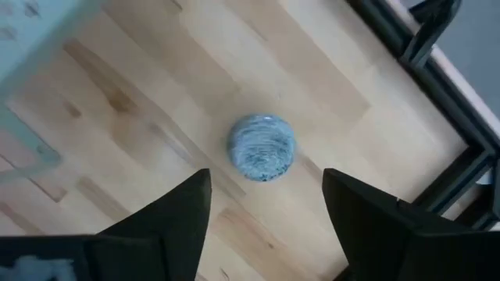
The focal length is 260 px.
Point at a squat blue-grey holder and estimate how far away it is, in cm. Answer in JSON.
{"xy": [262, 147], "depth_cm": 23.7}
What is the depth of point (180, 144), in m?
0.265
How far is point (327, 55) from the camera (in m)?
0.267
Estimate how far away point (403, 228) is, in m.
0.061
